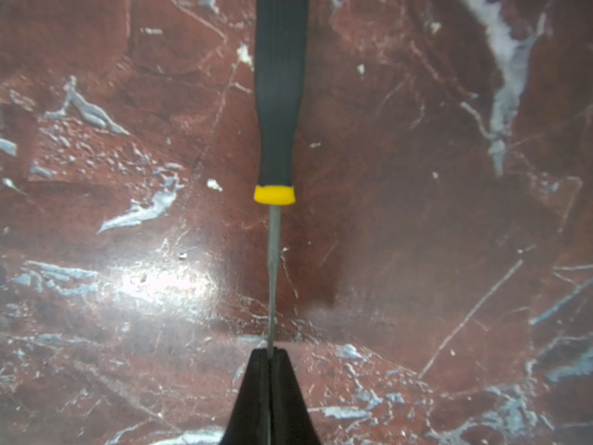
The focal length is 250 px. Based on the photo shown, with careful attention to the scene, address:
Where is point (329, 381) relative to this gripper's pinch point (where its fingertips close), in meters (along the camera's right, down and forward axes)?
(0.025, 0.017, 0.020)

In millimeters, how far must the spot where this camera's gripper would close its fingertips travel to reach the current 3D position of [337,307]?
34

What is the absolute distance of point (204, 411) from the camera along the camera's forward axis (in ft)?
0.376

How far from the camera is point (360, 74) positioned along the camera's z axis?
8.2 cm

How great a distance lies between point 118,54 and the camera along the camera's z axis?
2.85 inches

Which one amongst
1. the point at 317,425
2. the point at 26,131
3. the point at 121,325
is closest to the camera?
the point at 26,131

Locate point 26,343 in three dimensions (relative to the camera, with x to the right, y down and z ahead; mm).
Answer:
(-119, 50, 97)

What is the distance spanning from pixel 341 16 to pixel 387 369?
12.7 centimetres

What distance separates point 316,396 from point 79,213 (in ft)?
0.404

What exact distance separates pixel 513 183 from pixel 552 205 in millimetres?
17

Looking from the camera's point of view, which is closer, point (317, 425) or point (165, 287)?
point (165, 287)

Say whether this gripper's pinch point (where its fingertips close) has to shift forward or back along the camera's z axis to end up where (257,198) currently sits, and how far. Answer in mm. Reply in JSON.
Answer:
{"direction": "back", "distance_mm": 19}

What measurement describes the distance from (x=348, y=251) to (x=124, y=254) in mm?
87

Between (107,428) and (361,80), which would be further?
(107,428)

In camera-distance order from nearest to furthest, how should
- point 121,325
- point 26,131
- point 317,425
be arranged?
point 26,131 < point 121,325 < point 317,425

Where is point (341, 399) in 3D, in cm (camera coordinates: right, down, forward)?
(2.0, 7.6, 11.9)

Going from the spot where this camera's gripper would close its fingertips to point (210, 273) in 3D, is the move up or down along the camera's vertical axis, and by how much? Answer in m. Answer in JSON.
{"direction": "up", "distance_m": 0.031}

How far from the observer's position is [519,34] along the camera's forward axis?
8.4 centimetres

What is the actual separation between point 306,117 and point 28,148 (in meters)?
0.098

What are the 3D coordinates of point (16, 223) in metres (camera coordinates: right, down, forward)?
(-0.107, 0.001, 0.083)

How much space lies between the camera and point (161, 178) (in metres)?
0.084

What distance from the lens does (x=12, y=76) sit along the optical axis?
0.070 m

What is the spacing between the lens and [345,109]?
0.278ft

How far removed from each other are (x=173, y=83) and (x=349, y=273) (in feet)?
0.292

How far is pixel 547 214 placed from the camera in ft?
0.335

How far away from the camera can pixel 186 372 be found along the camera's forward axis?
10.8 cm
